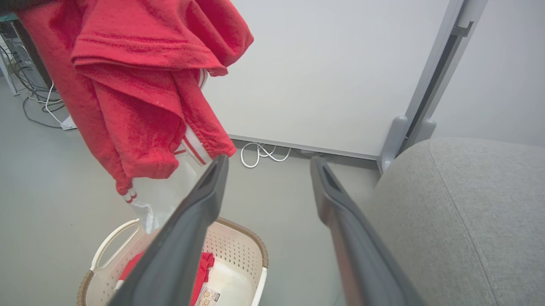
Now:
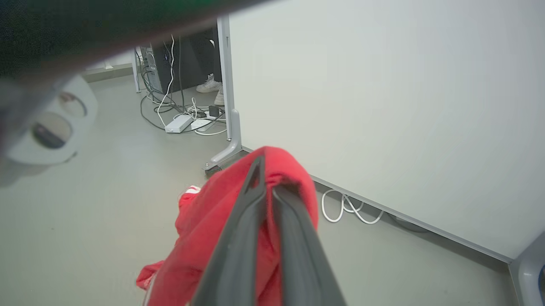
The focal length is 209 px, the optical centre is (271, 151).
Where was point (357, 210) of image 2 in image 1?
[271, 153]
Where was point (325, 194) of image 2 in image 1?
[243, 149]
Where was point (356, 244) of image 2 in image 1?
[271, 178]
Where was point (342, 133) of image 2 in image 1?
[239, 87]
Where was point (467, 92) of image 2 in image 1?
[316, 33]
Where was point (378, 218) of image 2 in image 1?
[287, 155]
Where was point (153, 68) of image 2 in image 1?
[28, 62]
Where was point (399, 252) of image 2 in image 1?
[304, 175]
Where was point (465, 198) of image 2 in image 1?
[337, 119]
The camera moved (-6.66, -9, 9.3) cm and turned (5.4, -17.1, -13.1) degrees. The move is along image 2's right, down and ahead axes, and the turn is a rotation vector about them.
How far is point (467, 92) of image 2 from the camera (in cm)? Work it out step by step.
In image 1: (316, 33)
Lens distortion: too large to triangulate
Depth ≈ 41.8 cm
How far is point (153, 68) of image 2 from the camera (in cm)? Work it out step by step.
In image 1: (28, 62)
Lens distortion: too large to triangulate
Depth ≈ 164.0 cm
